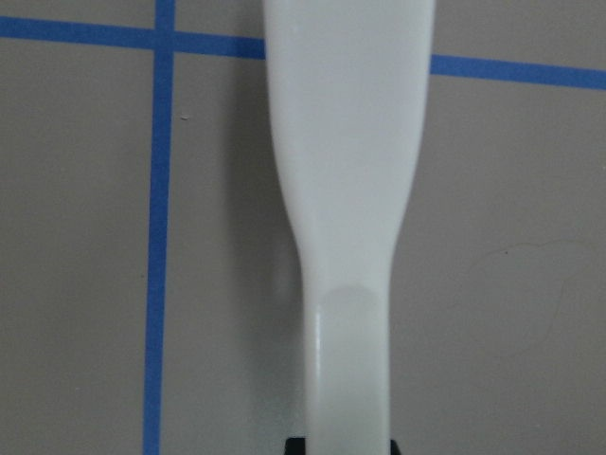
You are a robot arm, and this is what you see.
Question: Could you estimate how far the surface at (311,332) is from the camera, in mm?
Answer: The surface at (311,332) has a depth from the camera of 119 millimetres.

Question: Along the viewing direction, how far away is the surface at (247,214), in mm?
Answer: Along the camera's viewing axis, the surface at (247,214) is 239 millimetres out.

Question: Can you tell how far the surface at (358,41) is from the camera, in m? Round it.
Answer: Along the camera's viewing axis, the surface at (358,41) is 0.11 metres out.

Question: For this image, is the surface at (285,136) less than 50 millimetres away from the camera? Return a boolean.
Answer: false

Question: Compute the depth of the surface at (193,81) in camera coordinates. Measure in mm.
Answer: In this image, the depth of the surface at (193,81) is roughly 226 millimetres.

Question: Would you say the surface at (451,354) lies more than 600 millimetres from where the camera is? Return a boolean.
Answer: false

